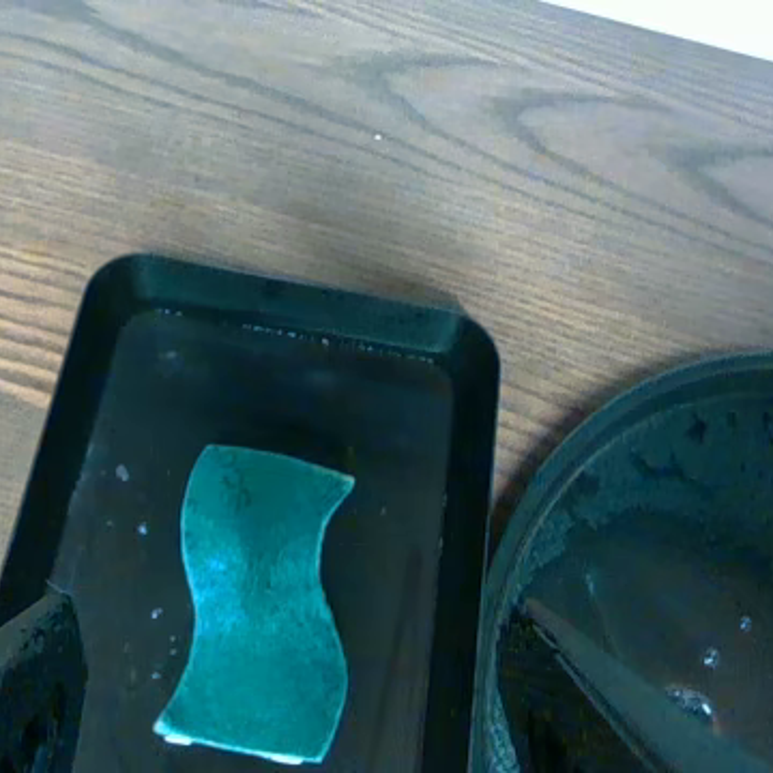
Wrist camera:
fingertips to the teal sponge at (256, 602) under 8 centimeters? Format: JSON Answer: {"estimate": false}
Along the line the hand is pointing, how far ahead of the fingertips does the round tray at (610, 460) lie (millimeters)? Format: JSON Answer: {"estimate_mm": 216}
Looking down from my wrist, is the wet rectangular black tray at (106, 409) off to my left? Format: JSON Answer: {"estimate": true}
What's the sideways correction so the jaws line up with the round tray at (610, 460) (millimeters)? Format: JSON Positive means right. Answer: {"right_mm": 154}
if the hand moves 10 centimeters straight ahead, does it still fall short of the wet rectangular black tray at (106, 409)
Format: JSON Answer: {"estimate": true}
